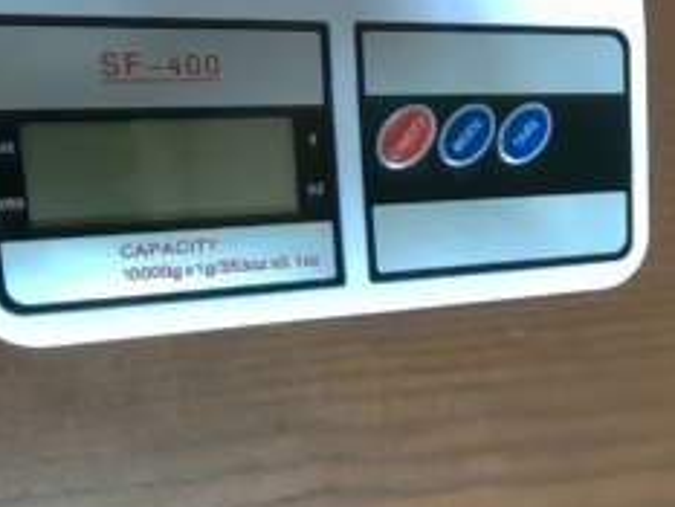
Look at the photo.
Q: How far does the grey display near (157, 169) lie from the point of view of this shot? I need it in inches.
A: Its depth is about 8 in.
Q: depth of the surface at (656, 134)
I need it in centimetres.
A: It's about 25 cm away.
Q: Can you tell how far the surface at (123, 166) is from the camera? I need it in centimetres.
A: 20 cm, roughly.
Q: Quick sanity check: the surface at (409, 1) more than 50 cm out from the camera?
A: no
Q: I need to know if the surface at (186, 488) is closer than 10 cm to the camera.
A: no
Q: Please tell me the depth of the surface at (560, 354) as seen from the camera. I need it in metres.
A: That's 0.24 m.
